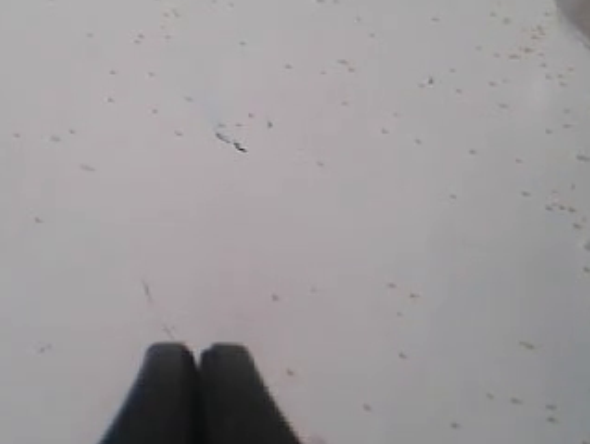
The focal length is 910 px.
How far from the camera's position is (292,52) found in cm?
36.2

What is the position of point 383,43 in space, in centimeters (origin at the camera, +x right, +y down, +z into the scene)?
(3.5, -7.1, 36.7)

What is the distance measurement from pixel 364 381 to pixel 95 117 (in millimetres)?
141

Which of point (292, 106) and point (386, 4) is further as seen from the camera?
point (386, 4)

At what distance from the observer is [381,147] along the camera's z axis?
330 millimetres

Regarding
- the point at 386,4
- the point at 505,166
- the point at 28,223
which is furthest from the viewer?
the point at 386,4

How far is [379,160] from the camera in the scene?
1.066 ft

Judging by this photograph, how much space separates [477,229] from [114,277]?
0.390ft

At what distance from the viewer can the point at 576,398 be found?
270mm

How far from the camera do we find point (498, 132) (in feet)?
1.107

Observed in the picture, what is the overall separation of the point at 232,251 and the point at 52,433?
3.18 inches

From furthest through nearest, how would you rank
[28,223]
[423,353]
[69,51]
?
[69,51], [28,223], [423,353]

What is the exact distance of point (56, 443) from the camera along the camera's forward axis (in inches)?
9.78

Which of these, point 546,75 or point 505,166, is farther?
point 546,75

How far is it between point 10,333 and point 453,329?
0.434 feet

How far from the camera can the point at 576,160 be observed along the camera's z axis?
33.0 centimetres

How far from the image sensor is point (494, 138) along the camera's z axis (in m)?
0.335

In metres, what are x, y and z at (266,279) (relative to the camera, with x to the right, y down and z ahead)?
(-0.009, 0.018, 0.289)

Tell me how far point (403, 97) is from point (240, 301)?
112 mm

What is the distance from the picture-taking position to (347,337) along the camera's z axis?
0.277 meters

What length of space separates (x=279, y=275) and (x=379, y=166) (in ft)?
0.198

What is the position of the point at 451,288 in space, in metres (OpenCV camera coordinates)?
(0.048, 0.020, 0.291)

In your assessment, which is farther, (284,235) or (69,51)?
(69,51)
